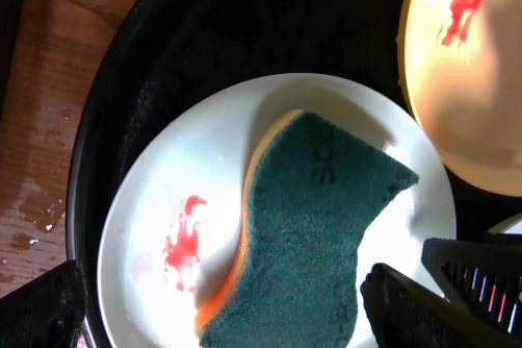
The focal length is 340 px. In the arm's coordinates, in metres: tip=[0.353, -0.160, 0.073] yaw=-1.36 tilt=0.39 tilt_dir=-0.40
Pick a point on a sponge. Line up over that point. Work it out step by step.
Sponge: at (328, 232)
Spot straight below the gripper: (189, 208)
Gap right in the image ~ 0.058 m
Gap up in the image ~ -0.005 m
Image right, in the arm's axes = (cos(yaw), sin(yaw)) = (cos(-1.36), sin(-1.36)) = (0.209, -0.978)
Image up, in the arm's axes = (-sin(yaw), cos(yaw)) = (0.978, 0.209)
Move = gap right * image right + gap up * image up = 0.058 * (0.209, -0.978) + (-0.005) * (0.978, 0.209) = (0.007, -0.058) m
Goal = tip + move = (0.353, -0.160) + (0.007, -0.058) = (0.360, -0.218) m
Length of the move = sqrt(0.007**2 + (-0.058)**2) = 0.058 m
Lined up already (within 0.02 m)? 0.058 >= 0.02, so no
